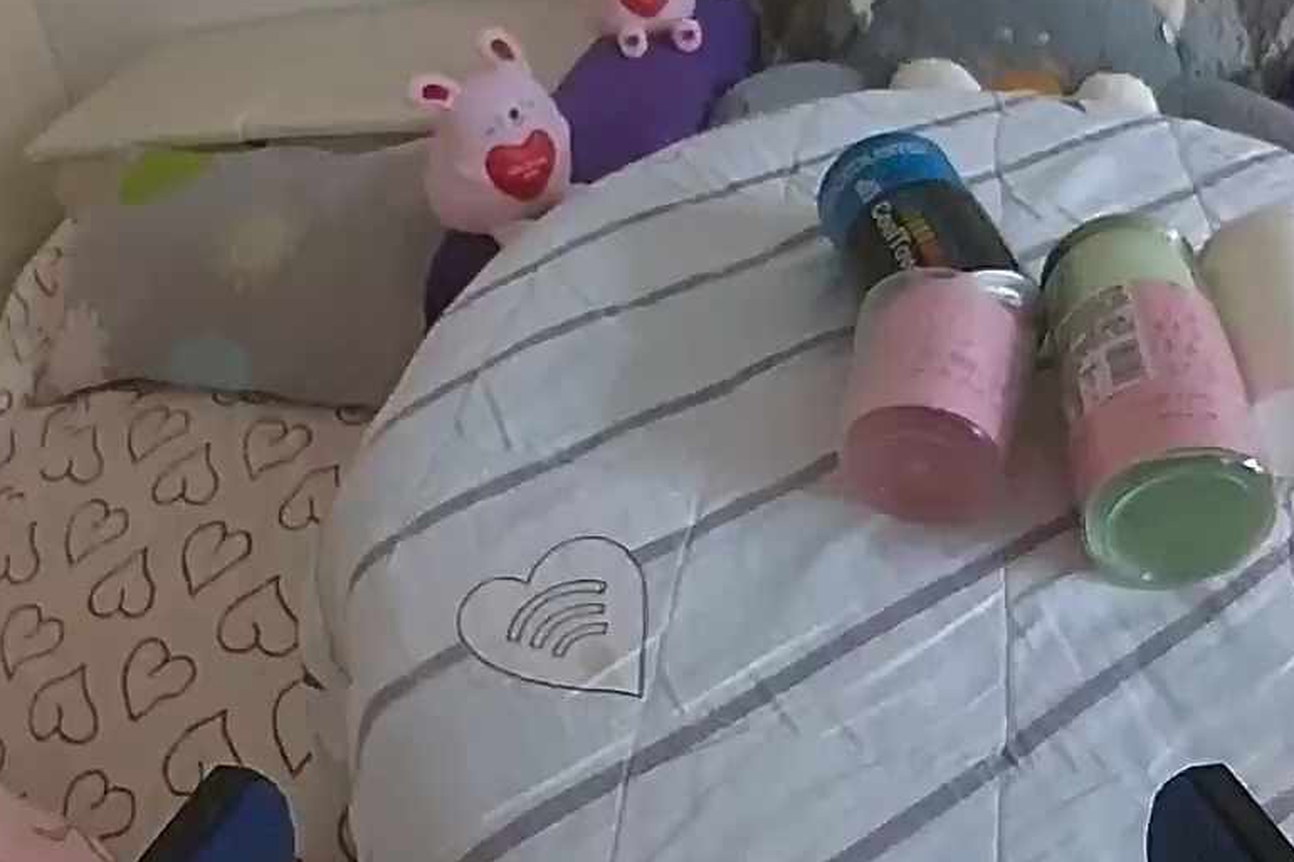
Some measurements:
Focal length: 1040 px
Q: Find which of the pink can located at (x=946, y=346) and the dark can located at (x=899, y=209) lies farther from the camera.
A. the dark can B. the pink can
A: A
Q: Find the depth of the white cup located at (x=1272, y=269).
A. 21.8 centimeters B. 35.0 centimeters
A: B
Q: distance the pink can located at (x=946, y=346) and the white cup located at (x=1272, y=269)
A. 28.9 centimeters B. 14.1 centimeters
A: B
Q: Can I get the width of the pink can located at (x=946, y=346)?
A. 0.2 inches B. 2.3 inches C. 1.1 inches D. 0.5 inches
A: B
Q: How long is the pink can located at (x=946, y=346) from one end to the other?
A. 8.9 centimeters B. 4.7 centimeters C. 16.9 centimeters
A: A
